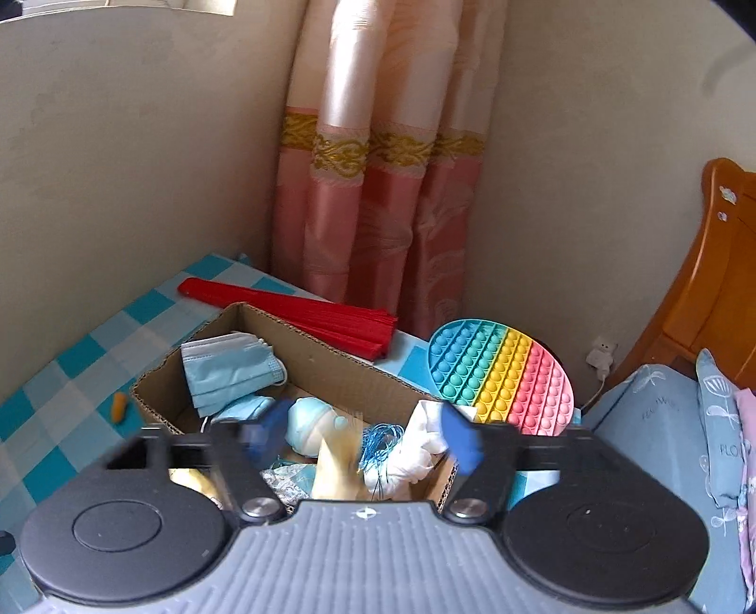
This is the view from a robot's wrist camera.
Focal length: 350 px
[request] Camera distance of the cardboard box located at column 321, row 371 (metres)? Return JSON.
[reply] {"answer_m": 0.304}
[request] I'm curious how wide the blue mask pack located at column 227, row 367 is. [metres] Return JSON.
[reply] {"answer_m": 0.051}
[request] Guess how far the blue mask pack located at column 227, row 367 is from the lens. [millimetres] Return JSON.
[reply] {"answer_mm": 264}
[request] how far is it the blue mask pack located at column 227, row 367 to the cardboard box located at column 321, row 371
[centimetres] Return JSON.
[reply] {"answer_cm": 8.2}
